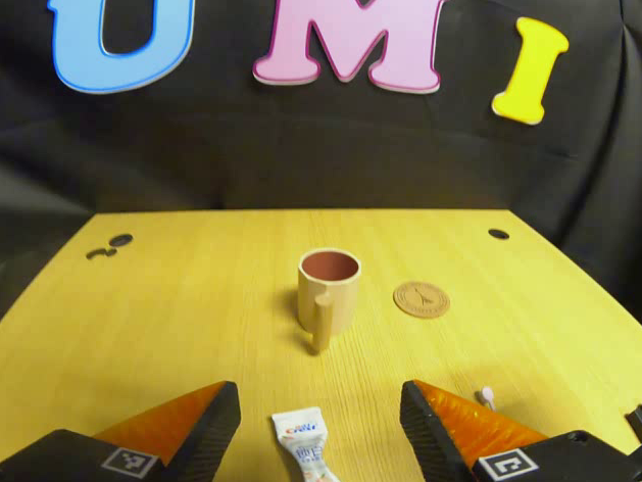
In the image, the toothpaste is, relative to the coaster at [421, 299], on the left.
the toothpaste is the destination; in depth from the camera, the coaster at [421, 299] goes closer
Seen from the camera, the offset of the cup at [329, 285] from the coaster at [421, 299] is 14.8 cm left, 4.8 cm up and 12.9 cm back.
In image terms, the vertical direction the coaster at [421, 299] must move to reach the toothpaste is down.
